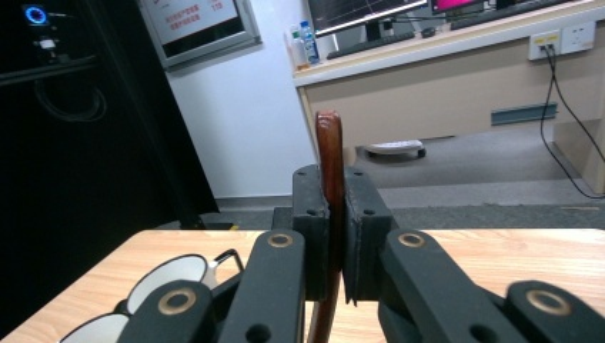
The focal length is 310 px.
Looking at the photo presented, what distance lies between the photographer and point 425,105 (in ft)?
4.28

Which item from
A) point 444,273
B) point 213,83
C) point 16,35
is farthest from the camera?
point 213,83

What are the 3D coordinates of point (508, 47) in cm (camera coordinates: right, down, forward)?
(74.4, -44.2, 110.3)

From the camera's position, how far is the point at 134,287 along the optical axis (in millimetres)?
333

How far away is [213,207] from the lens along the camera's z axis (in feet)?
5.76

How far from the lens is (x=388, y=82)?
1.31 metres

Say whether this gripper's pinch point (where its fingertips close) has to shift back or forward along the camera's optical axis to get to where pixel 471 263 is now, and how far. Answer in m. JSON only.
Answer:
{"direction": "forward", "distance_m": 0.246}

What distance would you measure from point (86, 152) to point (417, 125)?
4.842 feet

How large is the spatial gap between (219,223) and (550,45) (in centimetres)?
170.0

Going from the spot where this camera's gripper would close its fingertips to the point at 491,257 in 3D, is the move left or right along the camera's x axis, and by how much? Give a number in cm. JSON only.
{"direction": "right", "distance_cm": 21.2}

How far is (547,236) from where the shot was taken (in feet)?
1.19

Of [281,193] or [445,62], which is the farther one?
[281,193]

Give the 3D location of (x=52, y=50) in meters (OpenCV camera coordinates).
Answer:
(-1.014, -0.490, 1.251)

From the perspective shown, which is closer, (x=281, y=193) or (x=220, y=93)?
(x=220, y=93)

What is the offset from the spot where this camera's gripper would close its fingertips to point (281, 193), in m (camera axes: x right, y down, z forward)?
(-0.122, 0.123, 1.685)

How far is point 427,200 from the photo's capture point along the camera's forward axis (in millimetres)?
1465

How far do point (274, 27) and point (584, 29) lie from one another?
1115 mm

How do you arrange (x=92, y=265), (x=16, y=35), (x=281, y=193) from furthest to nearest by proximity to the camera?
(x=281, y=193), (x=92, y=265), (x=16, y=35)

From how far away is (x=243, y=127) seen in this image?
1.68m

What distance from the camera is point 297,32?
147.1cm

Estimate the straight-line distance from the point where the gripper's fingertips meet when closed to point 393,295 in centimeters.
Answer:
4.9

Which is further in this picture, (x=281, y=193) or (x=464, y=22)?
(x=281, y=193)

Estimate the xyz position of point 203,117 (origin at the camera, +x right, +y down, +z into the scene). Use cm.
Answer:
(-54.6, -29.6, 172.3)

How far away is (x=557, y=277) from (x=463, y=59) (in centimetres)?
107.0

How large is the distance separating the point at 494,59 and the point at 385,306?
52.91 inches

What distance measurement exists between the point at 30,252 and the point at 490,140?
2309mm

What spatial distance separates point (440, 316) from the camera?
0.05m
